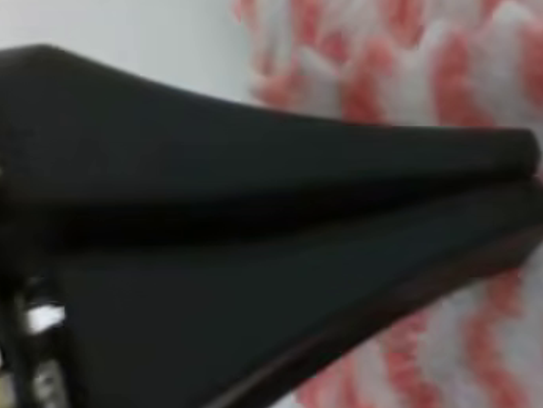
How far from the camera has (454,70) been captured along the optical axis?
0.515 feet

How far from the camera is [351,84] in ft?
0.541

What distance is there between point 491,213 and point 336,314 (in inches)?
1.28

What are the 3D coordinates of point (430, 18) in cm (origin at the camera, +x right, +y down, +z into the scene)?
(2.6, -3.0, 15.8)

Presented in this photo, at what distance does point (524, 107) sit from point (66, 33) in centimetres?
8.8

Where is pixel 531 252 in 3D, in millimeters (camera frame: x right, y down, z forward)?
(42, 8, 153)

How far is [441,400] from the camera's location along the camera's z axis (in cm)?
16.6

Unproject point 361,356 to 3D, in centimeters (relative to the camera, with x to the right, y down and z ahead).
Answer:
(1.6, 2.8, 17.1)

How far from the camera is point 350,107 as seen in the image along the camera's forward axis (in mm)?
166

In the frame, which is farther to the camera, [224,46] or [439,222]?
[224,46]

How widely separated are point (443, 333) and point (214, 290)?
66 mm

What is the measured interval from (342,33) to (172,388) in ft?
0.270

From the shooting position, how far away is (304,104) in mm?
170

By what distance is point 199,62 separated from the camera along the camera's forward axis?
17.8 centimetres

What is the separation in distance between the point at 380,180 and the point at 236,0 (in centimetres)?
6.2

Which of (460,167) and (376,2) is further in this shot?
(376,2)

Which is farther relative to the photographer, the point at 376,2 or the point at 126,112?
the point at 376,2

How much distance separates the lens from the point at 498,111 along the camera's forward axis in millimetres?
155

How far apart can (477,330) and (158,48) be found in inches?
3.05

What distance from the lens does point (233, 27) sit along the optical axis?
0.174 m

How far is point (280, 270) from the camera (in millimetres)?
114
